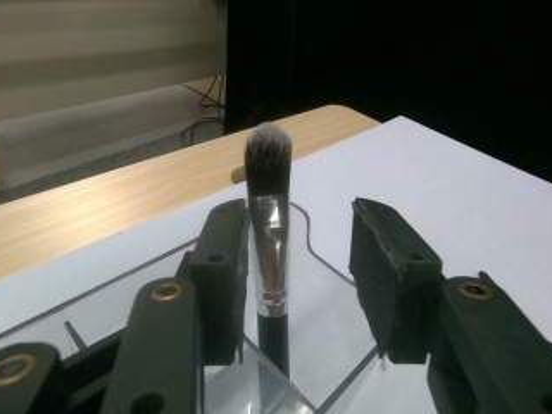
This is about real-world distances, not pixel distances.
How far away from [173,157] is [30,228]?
0.149 m

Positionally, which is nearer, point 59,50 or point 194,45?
point 59,50

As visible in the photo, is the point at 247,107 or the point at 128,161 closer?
the point at 247,107

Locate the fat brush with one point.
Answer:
[269,225]

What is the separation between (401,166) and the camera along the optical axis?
397mm

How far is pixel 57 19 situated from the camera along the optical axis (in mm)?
1118

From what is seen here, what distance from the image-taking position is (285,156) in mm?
112

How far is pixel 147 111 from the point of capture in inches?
68.58

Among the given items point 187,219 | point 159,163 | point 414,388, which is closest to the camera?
point 414,388

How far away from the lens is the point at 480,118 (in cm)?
83.2

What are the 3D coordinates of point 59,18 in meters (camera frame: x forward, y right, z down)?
(1.119, -0.664, -0.579)

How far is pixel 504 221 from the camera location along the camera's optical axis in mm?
344

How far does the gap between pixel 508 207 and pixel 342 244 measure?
191mm

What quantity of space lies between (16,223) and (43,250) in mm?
39

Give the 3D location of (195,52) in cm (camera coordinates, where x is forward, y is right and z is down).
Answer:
(157.3, -34.1, -65.4)

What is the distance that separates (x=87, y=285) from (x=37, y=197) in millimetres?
130

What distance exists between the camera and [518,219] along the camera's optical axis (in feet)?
1.146

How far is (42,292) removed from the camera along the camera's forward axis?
20.6 cm
